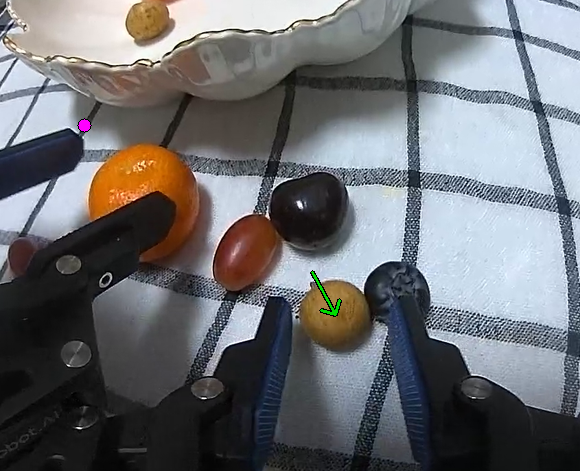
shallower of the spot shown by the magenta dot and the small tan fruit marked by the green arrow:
the small tan fruit marked by the green arrow
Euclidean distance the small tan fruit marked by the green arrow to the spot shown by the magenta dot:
18.0 cm
